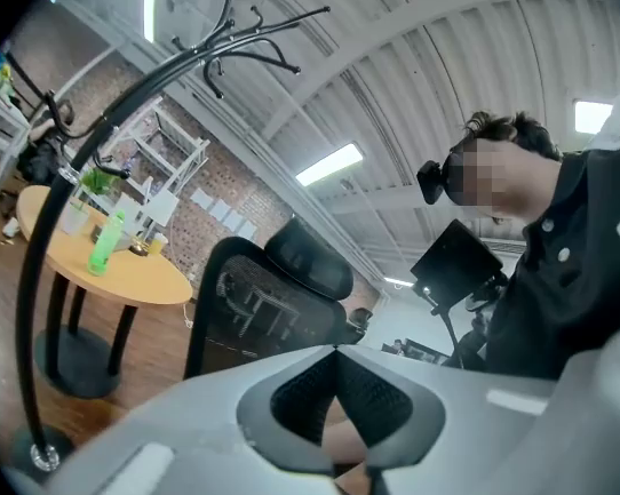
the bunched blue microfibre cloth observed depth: No bunched blue microfibre cloth visible.
